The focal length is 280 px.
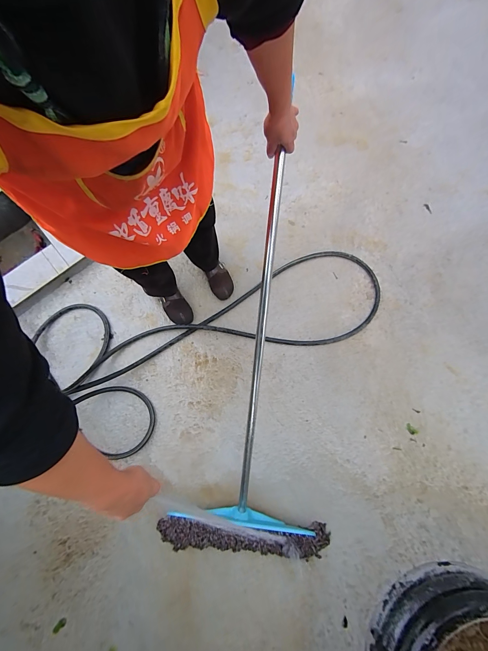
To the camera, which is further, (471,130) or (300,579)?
(471,130)

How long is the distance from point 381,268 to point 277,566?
3.692ft

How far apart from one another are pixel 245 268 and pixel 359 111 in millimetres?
965

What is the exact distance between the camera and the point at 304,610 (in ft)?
2.800

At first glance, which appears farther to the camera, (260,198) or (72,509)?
(260,198)

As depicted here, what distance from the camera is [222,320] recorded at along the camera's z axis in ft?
3.526

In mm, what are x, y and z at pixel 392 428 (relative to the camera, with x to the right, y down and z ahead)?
(518, 360, 966)

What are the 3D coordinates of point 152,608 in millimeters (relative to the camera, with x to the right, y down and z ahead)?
(-286, 881, 863)

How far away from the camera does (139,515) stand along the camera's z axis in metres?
0.915

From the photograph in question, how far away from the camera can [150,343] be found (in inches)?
41.69

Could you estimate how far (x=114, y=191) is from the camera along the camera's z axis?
438 mm

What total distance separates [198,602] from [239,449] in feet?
1.532

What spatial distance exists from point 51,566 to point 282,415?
88.7cm

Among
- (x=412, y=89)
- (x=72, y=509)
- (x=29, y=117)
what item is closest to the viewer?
(x=29, y=117)

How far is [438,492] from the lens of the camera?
0.925 m

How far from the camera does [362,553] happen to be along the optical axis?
87.7cm

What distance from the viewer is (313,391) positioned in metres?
1.009

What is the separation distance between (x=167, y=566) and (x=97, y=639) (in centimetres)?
27.5

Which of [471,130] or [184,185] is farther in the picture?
[471,130]

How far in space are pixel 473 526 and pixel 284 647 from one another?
2.319 feet

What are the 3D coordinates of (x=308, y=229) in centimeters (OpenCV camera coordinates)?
(27.2, -40.9, 117.6)

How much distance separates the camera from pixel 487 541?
896mm

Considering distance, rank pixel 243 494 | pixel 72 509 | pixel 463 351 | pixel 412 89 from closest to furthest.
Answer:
pixel 243 494 < pixel 72 509 < pixel 463 351 < pixel 412 89
